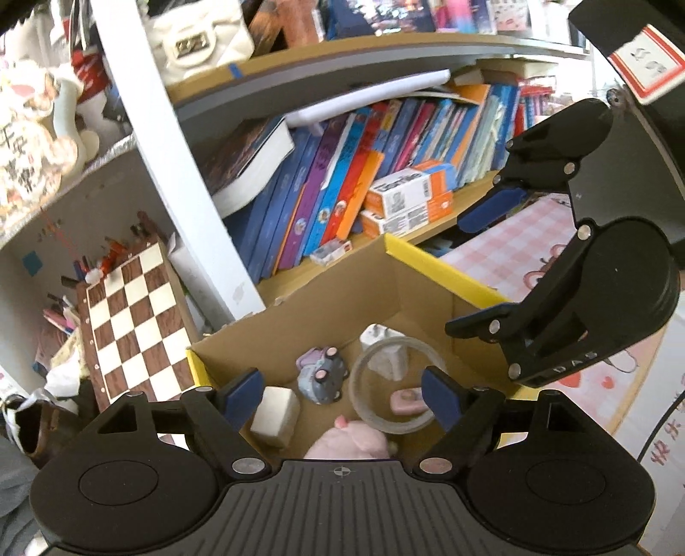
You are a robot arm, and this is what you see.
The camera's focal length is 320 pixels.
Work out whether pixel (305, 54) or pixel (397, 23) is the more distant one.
Pixel (397, 23)
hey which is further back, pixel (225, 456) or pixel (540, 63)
Pixel (540, 63)
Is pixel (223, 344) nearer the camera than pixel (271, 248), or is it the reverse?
Pixel (223, 344)
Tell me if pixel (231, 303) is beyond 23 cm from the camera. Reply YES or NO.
YES
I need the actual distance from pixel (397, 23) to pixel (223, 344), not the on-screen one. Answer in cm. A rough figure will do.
Roughly 45 cm
